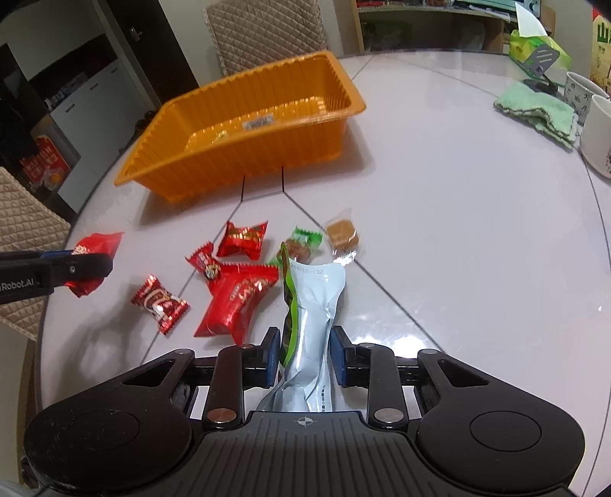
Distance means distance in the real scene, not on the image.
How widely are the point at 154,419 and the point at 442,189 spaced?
0.885 ft

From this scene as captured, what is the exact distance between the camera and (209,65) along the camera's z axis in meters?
1.10

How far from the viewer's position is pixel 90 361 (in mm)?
227

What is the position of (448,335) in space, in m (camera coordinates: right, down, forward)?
(0.098, 0.048, 0.173)

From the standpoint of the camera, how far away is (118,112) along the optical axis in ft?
6.56

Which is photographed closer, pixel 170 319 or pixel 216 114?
pixel 170 319

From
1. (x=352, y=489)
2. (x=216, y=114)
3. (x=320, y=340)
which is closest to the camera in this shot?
(x=352, y=489)

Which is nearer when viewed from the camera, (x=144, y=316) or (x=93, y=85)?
(x=144, y=316)

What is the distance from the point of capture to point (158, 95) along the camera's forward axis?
2.46 m

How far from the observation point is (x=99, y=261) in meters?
0.17

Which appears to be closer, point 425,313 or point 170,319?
point 425,313

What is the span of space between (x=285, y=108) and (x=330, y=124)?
0.18 m

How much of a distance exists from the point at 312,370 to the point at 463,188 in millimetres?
219

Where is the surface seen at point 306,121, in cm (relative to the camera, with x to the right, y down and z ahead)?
(0.1, -12.4, 22.6)

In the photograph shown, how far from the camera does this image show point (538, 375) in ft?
0.45

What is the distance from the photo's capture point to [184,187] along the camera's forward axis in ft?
0.99

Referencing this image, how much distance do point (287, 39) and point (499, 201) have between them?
1061 millimetres

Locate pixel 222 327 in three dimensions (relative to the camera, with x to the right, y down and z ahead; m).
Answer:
(-0.055, 0.042, 0.180)

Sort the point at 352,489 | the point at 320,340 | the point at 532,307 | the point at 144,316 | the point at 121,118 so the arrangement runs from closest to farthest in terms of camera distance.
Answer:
the point at 352,489 → the point at 320,340 → the point at 532,307 → the point at 144,316 → the point at 121,118

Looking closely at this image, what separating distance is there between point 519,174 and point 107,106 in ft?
9.56

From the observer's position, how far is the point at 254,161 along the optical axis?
281mm

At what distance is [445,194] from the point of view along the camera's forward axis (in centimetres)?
23.5

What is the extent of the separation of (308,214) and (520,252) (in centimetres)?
19.2
